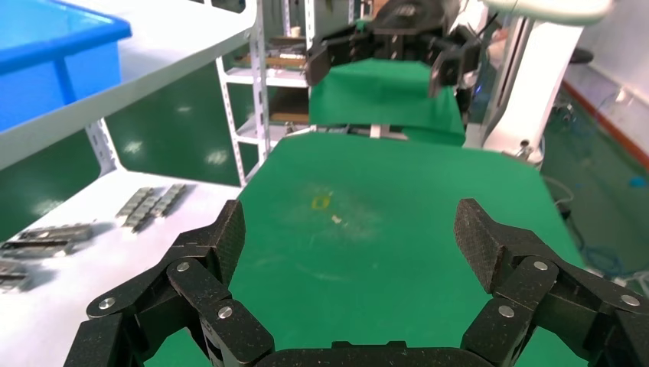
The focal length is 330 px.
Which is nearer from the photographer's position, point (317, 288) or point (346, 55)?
point (346, 55)

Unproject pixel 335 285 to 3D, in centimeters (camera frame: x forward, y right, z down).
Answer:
(48.9, 1.5, 14.4)

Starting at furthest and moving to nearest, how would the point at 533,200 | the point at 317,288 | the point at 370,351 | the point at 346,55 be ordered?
the point at 533,200, the point at 317,288, the point at 346,55, the point at 370,351

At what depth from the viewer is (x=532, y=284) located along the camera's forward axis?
0.10 meters

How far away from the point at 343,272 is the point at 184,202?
0.48m

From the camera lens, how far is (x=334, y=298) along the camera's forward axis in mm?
469

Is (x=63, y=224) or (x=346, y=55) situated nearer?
(x=346, y=55)

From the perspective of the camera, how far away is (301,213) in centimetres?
61.7

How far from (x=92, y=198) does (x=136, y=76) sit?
59.8 cm

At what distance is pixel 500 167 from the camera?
30.47 inches

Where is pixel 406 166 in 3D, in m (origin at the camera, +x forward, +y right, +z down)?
(0.764, 0.187, -0.049)

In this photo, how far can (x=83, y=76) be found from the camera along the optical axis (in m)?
0.30

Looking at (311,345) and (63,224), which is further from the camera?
(63,224)

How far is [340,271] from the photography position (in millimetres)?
509

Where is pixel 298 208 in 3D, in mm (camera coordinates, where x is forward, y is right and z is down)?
(631, -50, 39)

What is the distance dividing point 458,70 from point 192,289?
0.820 feet

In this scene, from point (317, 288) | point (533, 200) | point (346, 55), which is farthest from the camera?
point (533, 200)

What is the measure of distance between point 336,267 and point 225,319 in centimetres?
44.2

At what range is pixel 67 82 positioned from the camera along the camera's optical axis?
284 millimetres

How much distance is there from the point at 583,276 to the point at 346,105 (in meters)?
1.13

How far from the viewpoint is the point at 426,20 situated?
31.5 centimetres

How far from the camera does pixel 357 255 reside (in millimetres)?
537

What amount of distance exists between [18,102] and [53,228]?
0.57 metres
